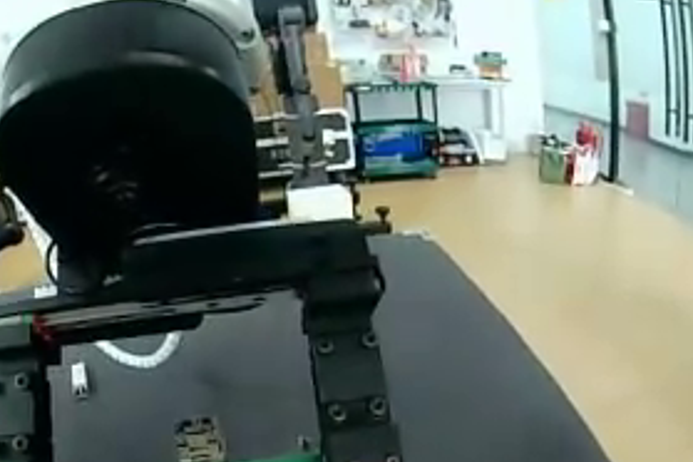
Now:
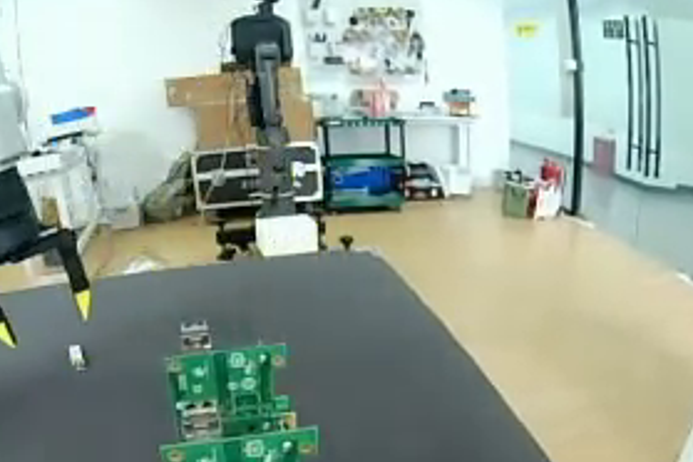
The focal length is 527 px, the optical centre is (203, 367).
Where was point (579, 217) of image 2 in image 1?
[618, 184]
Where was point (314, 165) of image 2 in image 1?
[344, 132]
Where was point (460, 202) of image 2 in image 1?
[496, 168]
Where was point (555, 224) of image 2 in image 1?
[593, 191]
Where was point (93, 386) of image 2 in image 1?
[96, 420]
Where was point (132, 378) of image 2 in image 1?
[144, 410]
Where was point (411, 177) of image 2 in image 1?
[444, 143]
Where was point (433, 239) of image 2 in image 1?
[470, 208]
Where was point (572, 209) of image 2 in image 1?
[610, 176]
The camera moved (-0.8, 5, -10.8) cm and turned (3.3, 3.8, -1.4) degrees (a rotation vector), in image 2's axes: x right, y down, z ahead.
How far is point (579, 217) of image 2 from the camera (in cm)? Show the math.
In image 1: (618, 184)
Lens distortion: too large to triangulate
Depth by eye ≈ 334.4 cm
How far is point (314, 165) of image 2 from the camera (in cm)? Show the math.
In image 1: (344, 132)
Lens distortion: too large to triangulate
Depth by eye ≈ 324.0 cm
